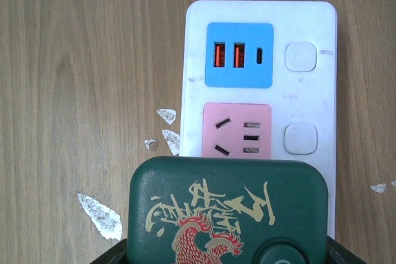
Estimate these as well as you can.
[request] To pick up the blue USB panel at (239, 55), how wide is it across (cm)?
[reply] ~3.4 cm
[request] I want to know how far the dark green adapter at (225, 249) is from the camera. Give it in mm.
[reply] ~73 mm
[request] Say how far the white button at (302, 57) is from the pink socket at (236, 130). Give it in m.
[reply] ~0.049 m
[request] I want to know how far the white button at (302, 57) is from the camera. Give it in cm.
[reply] ~13.5 cm
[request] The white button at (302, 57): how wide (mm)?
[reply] ~15 mm
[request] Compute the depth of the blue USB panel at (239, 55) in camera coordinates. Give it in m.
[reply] ~0.137 m
